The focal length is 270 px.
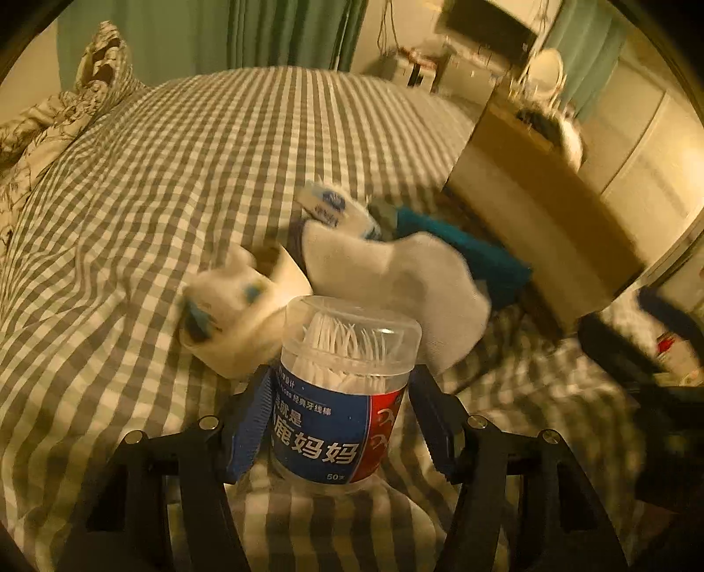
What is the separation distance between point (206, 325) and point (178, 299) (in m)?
0.041

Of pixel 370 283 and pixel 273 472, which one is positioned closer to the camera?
pixel 273 472

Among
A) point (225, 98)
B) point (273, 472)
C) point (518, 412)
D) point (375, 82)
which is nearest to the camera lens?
point (273, 472)

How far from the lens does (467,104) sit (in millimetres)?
1297

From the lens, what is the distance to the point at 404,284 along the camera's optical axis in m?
0.138

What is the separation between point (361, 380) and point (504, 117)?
222 mm

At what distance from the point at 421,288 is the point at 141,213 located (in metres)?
0.227

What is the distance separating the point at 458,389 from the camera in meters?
0.155

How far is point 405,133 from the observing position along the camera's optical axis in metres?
0.307

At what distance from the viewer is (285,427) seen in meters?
0.097

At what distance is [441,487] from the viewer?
10.9cm

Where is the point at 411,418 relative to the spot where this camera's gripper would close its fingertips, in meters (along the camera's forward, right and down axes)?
(0.018, 0.043, 0.035)

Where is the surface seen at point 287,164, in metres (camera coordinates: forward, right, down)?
(0.237, -0.052, -0.133)

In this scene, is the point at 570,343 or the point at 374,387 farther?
the point at 570,343

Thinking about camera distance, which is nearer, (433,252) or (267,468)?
(267,468)

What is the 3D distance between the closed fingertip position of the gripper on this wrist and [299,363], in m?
0.039

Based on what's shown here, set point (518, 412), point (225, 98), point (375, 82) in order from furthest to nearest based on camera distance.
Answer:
point (375, 82), point (225, 98), point (518, 412)

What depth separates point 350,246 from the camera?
152 mm

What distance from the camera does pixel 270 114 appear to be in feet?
0.904

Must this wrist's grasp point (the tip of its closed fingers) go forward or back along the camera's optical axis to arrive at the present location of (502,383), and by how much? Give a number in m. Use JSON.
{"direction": "forward", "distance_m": 0.022}

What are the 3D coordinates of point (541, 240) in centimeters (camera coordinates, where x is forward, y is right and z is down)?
(15.7, 14.8, -4.5)

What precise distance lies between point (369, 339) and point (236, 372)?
8.1 centimetres

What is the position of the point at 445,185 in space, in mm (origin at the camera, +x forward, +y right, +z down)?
(227, 98, -110)

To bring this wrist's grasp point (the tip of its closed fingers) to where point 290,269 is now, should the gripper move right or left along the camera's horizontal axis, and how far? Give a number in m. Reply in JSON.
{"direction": "left", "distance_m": 0.028}

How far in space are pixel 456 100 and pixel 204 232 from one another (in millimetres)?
1865

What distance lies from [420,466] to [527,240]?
17.4 cm

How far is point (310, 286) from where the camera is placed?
159 mm
